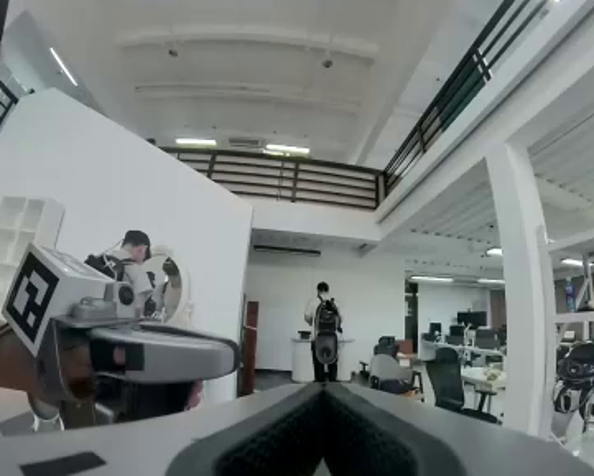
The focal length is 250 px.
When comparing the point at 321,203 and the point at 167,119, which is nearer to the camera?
the point at 321,203

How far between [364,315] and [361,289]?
0.527 meters

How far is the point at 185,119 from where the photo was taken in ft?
21.945

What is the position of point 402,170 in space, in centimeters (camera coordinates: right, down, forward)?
(164.2, -109.8, 371.8)

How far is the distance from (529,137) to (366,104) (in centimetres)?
461.5

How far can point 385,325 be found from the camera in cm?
453.3

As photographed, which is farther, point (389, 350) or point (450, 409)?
point (389, 350)

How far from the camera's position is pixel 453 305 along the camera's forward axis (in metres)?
5.815

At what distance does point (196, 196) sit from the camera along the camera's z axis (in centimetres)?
213.3

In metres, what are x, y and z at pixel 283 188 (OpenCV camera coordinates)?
(-0.217, -0.801, 4.057)

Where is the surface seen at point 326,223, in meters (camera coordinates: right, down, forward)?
(0.450, -0.232, 3.816)

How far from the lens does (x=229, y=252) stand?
6.786 feet

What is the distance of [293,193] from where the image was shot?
4025 mm

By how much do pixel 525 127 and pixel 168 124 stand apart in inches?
321.51

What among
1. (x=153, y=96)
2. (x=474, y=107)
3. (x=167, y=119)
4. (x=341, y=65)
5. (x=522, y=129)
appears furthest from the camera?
(x=167, y=119)

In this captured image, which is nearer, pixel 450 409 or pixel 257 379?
pixel 450 409

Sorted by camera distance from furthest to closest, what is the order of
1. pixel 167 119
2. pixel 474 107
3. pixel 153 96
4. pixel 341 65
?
pixel 167 119, pixel 153 96, pixel 341 65, pixel 474 107

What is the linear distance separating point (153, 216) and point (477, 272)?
273.68 inches

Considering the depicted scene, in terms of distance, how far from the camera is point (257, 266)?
4876 millimetres

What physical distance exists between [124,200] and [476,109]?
9.876 feet

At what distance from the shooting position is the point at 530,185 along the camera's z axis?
50.47 inches

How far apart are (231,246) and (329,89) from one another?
497.5cm

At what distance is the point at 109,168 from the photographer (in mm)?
2137
